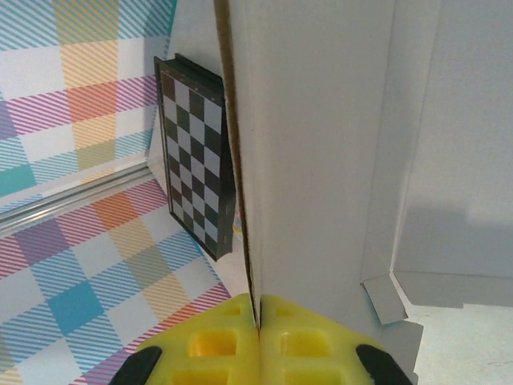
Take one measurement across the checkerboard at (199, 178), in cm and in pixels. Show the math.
True size ≈ 36.7 cm
Edges: (186, 59), (208, 252)
Apparent size = sqrt((208 - 186)^2 + (252 - 59)^2) = 194 px
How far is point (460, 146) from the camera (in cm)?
22.2
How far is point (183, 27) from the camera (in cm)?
48.9
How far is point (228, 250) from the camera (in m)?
0.648
